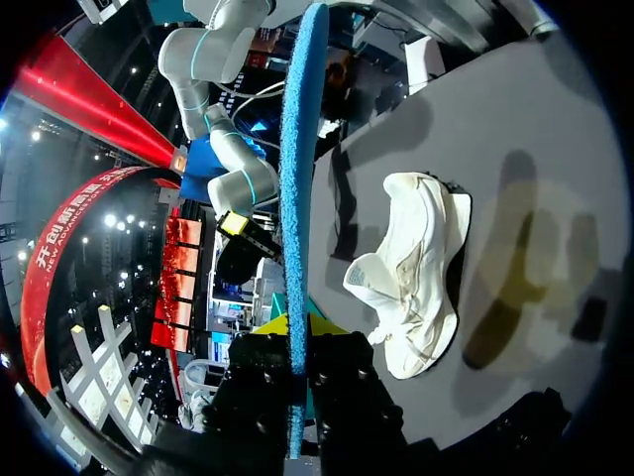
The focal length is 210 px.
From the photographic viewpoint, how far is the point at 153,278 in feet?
18.994

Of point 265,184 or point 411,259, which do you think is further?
point 265,184

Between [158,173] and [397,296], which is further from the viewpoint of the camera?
[158,173]

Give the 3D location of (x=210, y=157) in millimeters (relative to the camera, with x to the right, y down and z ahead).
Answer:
(-1029, -829, 1929)

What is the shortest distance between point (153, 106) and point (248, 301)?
24.590 feet

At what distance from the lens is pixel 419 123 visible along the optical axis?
33.6cm

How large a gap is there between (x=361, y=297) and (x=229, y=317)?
775.6 cm

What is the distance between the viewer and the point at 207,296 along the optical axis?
669.7 centimetres

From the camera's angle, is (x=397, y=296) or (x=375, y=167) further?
(x=375, y=167)

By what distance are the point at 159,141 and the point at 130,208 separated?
7.018 ft

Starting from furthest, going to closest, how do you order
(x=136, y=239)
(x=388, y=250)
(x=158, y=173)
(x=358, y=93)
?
(x=136, y=239)
(x=158, y=173)
(x=358, y=93)
(x=388, y=250)

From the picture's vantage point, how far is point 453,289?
0.236 m

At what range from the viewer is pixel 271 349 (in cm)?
8.2

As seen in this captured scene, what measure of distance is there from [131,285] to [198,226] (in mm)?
3294

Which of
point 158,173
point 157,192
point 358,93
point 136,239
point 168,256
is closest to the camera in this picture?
point 358,93

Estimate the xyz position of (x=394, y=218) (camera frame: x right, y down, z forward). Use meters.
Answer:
(0.113, -0.023, 0.259)

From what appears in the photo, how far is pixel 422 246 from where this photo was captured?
8.10 inches

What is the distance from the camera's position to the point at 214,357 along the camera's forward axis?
617.1 cm

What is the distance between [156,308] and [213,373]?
11.270 feet

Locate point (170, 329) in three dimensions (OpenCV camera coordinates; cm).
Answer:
(-505.8, 344.7, 594.2)

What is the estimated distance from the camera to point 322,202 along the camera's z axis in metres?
0.845

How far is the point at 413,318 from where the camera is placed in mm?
210

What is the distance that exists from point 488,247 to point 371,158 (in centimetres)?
39.3
